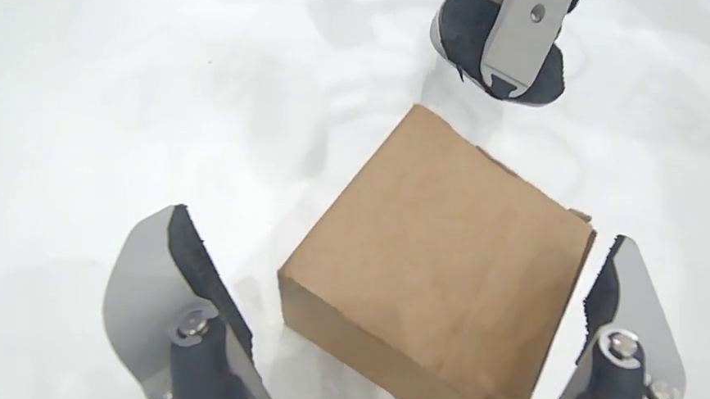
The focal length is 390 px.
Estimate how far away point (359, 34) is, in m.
0.259
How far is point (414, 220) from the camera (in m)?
0.122
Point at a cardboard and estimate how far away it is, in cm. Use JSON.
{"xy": [437, 276], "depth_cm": 11.6}
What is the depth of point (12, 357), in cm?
14.1
